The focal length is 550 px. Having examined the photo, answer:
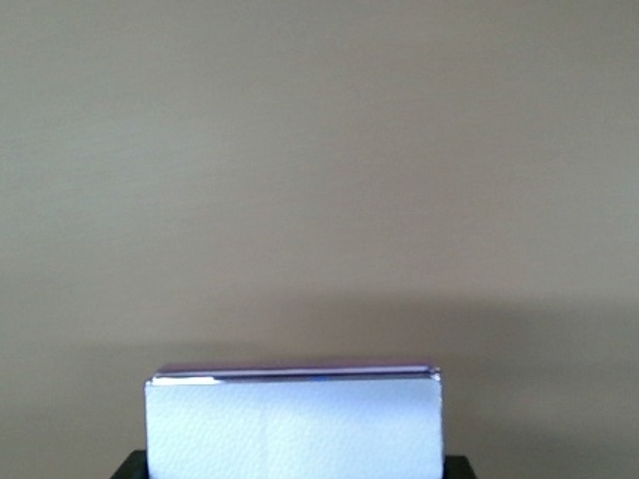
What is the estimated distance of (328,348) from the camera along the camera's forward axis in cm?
21.6

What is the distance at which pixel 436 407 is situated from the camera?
137 mm

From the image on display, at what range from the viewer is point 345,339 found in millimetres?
216

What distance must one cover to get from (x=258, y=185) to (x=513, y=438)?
0.474 feet

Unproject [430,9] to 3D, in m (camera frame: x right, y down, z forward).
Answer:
(0.044, -0.090, 0.218)

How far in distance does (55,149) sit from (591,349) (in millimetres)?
227

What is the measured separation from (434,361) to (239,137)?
0.117m

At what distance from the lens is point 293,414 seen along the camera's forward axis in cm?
13.6

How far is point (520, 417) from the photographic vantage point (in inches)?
8.39

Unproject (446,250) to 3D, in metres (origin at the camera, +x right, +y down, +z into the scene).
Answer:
(0.050, 0.005, 0.216)

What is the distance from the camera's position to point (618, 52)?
216mm

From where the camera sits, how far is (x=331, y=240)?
217 mm

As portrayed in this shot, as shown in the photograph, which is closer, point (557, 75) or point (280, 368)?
point (280, 368)

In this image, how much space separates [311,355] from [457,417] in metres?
0.064

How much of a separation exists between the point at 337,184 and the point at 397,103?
1.56 inches

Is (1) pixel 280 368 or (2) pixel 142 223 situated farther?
(2) pixel 142 223

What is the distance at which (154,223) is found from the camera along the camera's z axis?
21.9 centimetres

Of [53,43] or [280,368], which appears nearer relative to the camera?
[280,368]

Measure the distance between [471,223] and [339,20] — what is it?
0.312 ft

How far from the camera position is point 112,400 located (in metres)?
0.217

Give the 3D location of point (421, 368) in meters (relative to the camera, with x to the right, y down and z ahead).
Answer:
(0.026, 0.033, 0.138)
